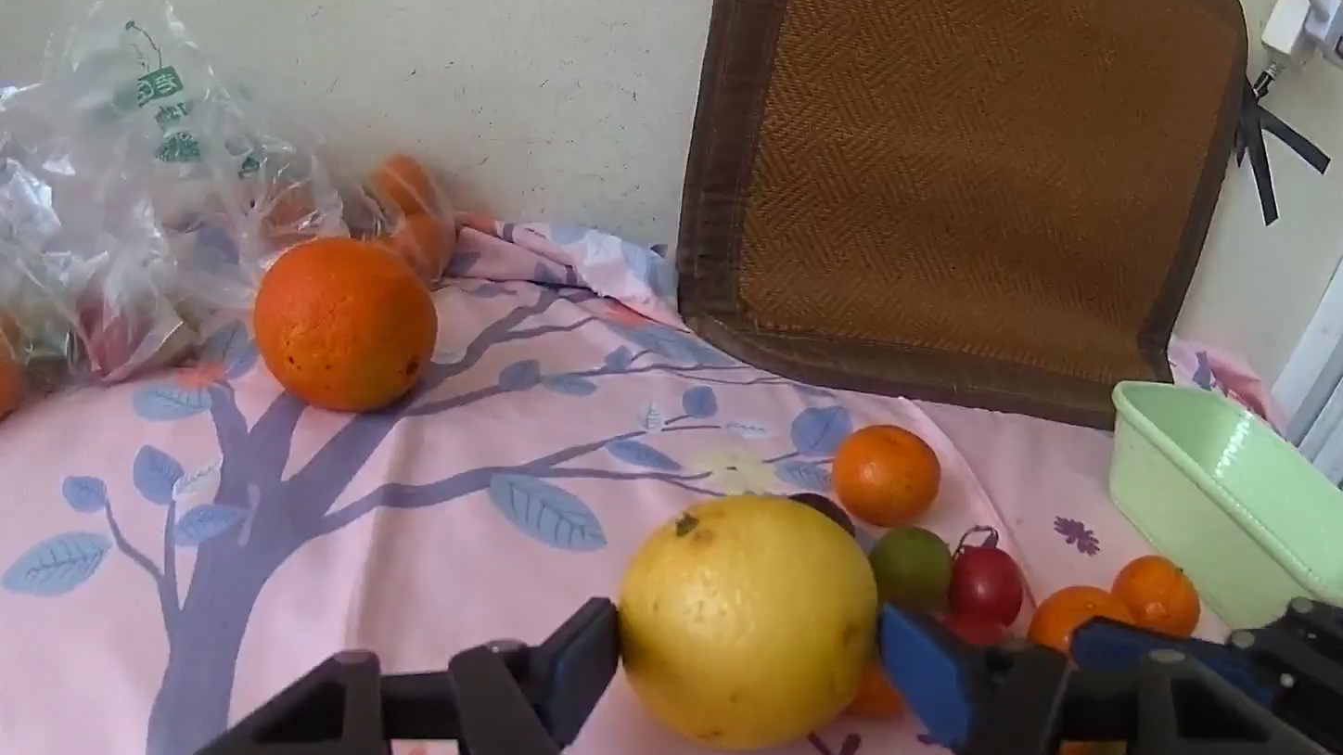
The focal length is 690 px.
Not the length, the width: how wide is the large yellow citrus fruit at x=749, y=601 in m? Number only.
0.05
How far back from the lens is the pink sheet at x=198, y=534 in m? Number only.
0.16
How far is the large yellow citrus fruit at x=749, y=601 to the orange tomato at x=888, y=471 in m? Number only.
0.13
